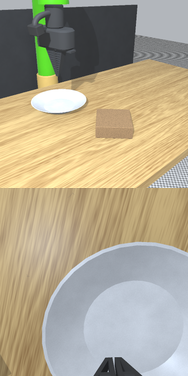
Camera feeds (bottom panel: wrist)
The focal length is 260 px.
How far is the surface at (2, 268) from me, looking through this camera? 0.249 m.
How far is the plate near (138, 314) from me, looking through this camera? 0.261 m.
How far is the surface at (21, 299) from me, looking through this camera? 0.256 m.
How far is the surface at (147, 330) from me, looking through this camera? 0.265 m.
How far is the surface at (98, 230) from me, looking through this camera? 0.245 m.
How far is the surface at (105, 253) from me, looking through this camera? 0.226 m.
